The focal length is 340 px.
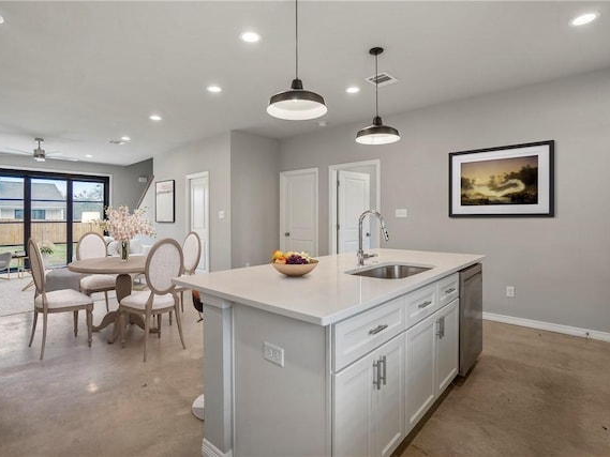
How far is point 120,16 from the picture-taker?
7.94 ft

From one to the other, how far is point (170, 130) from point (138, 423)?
15.3 ft

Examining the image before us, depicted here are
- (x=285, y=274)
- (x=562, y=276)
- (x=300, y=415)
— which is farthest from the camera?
(x=562, y=276)

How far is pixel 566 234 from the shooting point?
11.5 feet

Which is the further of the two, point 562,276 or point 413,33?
point 562,276

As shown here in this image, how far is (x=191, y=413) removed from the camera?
208cm

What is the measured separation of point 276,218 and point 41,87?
3.75 m

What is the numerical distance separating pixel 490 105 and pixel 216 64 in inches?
120

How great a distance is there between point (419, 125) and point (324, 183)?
1.73 meters

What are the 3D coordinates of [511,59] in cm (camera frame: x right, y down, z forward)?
(186, -152, 310)

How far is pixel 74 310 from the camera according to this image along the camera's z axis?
3191 mm

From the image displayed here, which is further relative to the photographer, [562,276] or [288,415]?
[562,276]

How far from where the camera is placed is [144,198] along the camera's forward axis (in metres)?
8.12

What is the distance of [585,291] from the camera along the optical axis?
343cm

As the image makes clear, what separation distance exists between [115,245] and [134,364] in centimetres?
530

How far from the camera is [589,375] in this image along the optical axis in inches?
102

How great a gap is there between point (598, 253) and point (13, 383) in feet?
16.7

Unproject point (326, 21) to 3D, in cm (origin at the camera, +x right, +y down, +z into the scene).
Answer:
(15, -150, 249)

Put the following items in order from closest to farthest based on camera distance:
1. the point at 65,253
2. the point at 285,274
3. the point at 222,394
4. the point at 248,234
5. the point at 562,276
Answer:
the point at 222,394 < the point at 285,274 < the point at 562,276 < the point at 248,234 < the point at 65,253

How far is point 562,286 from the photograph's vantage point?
356 cm

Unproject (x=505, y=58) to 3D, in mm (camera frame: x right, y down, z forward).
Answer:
(1788, -1522, 3079)

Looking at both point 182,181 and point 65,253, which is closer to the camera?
point 182,181

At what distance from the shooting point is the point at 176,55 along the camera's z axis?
2999 mm
